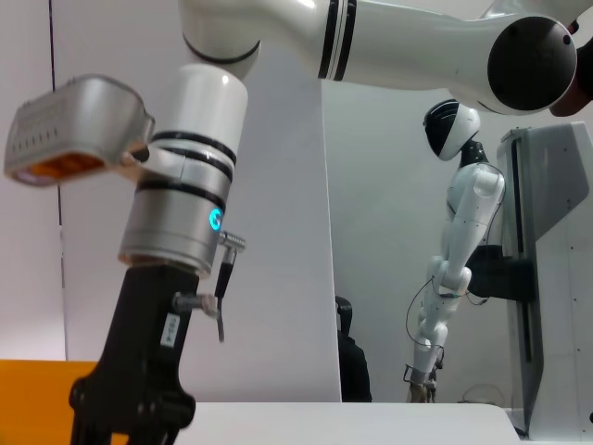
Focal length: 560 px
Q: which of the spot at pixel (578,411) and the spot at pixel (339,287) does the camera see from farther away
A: spot at pixel (339,287)
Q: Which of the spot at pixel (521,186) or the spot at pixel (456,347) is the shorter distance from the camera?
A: spot at pixel (521,186)
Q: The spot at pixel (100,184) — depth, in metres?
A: 0.84
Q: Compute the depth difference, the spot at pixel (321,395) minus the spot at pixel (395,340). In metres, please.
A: -1.79
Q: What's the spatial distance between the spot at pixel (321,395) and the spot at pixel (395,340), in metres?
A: 1.87
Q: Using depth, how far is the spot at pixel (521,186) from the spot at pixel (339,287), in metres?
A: 0.94
